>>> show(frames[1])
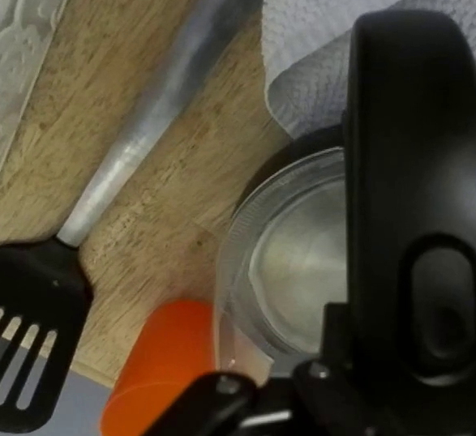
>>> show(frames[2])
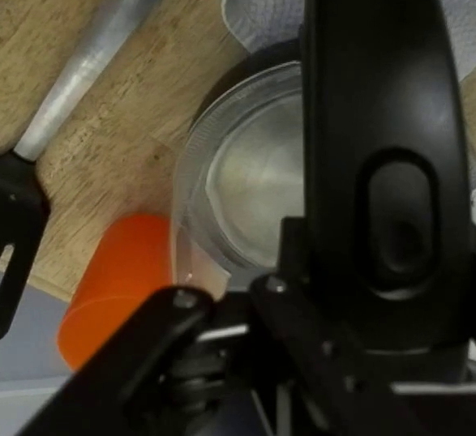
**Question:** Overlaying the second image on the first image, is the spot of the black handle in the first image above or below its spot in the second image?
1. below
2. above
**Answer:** 1. below

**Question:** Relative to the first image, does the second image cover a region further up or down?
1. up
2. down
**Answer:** 2. down

